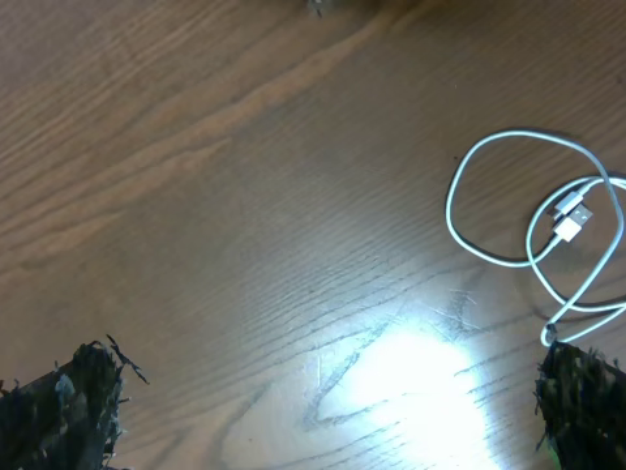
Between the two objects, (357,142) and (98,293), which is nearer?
(357,142)

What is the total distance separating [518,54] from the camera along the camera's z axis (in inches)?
11.20

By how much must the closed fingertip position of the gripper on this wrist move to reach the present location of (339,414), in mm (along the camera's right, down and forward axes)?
(21, 112, 249)

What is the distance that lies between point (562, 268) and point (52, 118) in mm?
402

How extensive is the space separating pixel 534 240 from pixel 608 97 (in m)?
0.108

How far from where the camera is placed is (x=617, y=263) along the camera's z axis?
30.0cm

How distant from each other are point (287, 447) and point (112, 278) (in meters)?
0.201

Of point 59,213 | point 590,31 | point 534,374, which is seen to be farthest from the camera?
point 59,213

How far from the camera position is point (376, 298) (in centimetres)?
32.4

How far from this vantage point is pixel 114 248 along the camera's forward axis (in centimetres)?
34.2

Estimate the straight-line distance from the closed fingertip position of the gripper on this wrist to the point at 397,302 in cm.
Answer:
23.7

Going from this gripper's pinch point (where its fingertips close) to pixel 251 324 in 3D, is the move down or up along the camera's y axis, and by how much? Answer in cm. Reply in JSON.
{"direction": "down", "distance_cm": 3.7}

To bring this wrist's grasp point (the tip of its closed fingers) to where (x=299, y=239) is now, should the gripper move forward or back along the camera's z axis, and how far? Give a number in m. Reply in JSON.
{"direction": "forward", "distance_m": 0.229}

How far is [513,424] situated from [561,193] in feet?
0.600

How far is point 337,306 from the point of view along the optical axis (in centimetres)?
32.9

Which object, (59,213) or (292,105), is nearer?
(292,105)

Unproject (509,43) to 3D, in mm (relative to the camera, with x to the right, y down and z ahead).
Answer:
(134, -130, 284)

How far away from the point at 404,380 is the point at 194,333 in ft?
0.567

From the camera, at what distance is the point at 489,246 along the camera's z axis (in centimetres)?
30.8

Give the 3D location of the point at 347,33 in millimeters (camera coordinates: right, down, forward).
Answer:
(24, -141, 295)

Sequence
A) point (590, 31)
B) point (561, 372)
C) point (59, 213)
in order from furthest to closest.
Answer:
1. point (59, 213)
2. point (590, 31)
3. point (561, 372)

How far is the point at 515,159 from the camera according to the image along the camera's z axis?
29.6 cm

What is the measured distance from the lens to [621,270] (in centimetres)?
30.0

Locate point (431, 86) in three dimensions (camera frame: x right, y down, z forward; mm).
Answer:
(83, -104, 295)

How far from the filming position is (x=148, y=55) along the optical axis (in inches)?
12.33

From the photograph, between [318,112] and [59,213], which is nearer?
[318,112]

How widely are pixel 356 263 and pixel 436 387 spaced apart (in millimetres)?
118
